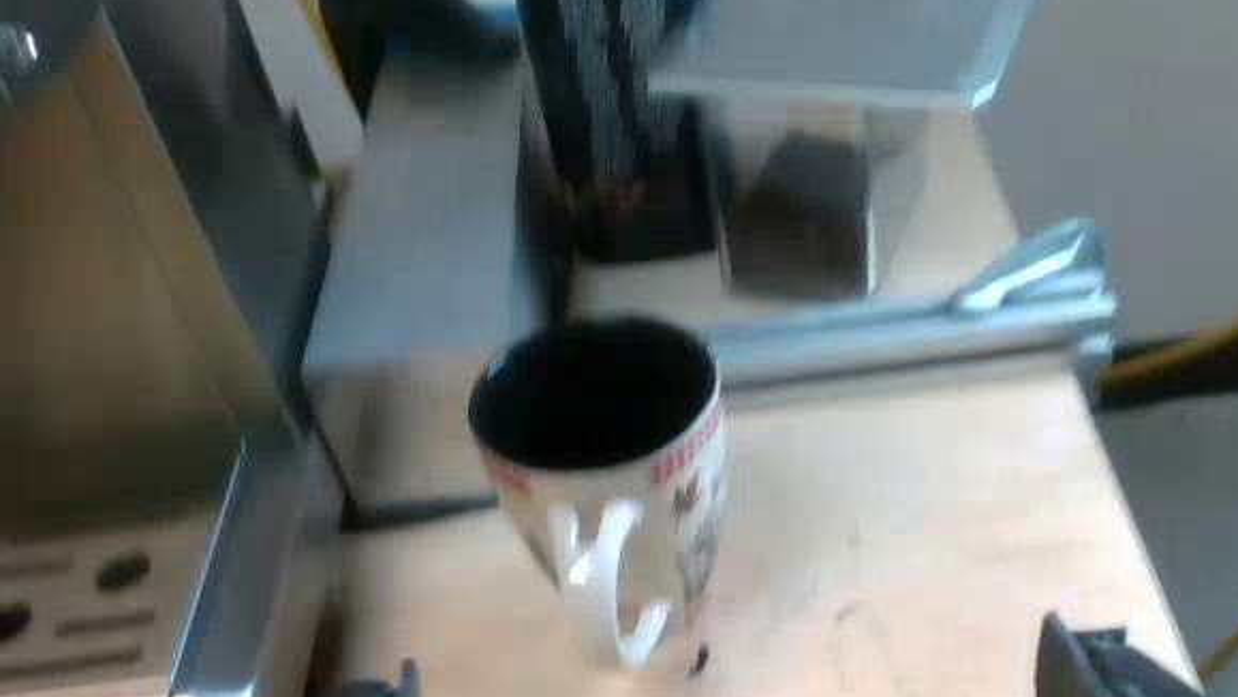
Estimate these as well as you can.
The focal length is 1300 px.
1. Is the gripper opening of 30 mm wide enough to fit around the white mug? Return a boolean.
false
2. State which way the espresso machine near (174,497) must move sideways for it to be horizontally centred in the photo.
right
3. Keeping the espresso machine near (174,497) where it is, which way must the white mug be moved to reach it, right or left?
left
